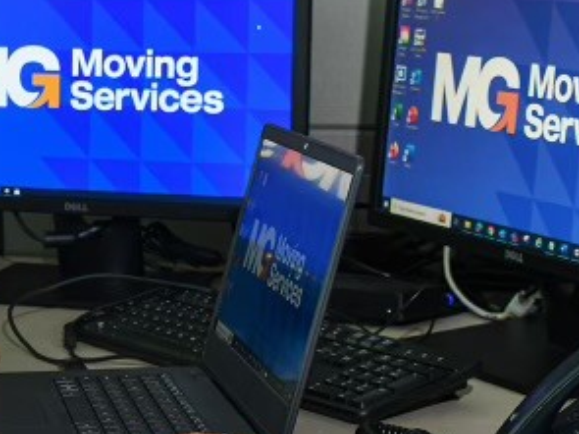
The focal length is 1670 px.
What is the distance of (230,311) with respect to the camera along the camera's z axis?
152cm

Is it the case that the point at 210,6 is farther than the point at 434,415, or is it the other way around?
the point at 210,6

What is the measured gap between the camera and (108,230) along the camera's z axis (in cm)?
198

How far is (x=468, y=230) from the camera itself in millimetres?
1724

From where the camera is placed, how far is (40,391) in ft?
4.91

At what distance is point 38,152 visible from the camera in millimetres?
1975

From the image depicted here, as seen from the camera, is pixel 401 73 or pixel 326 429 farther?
pixel 401 73

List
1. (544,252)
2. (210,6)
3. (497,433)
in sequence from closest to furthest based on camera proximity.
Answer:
1. (497,433)
2. (544,252)
3. (210,6)

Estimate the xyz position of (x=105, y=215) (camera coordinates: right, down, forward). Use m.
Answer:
(-0.22, 0.00, 1.96)

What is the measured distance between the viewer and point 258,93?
1.92m

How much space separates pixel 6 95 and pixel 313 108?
390mm

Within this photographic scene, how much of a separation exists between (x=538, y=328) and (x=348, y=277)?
0.78 feet

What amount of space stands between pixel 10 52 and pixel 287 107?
0.34m

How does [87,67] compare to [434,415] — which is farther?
[87,67]

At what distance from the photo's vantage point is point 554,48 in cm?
162

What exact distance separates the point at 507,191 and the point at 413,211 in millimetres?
158

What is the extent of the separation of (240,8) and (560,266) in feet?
1.73

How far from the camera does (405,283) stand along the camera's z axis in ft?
6.09

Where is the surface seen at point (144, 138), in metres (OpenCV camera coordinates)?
(-0.17, -0.09, 1.95)

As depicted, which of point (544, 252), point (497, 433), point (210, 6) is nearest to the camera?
point (497, 433)

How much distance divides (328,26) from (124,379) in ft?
2.34

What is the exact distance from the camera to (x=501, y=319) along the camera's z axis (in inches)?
71.7

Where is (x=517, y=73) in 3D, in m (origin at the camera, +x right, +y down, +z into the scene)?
(0.22, -0.14, 1.66)
